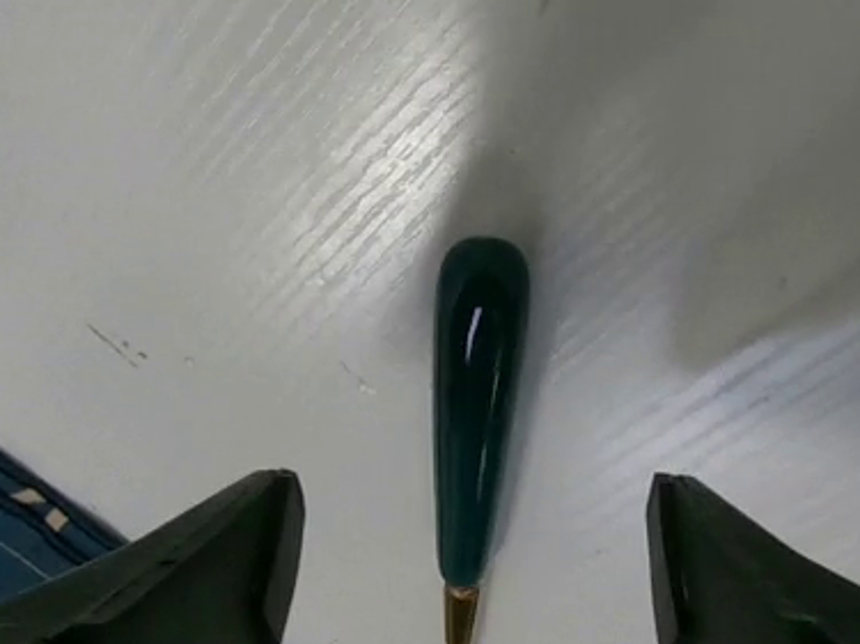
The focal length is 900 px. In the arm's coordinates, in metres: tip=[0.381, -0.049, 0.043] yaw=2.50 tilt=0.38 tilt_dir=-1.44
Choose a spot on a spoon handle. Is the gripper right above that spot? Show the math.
Spoon handle: at (482, 287)
Where the gripper would land: (503, 425)
Error right in the picture: about -0.003 m
Error up in the picture: about 0.028 m
Picture right, in the arm's axes = (cos(yaw), sin(yaw)) = (cos(2.50), sin(2.50)) = (-0.801, 0.598)
Picture up, in the arm's axes = (-sin(yaw), cos(yaw)) = (-0.598, -0.801)
Move = error right * picture right + error up * picture up = -0.003 * (-0.801, 0.598) + 0.028 * (-0.598, -0.801) = (-0.014, -0.024) m
Goal = tip + move = (0.381, -0.049) + (-0.014, -0.024) = (0.367, -0.073) m
Distance to move = sqrt((-0.014)^2 + (-0.024)^2) = 0.028 m
Lined up (within 0.02 m)? 0.028 >= 0.02, so no
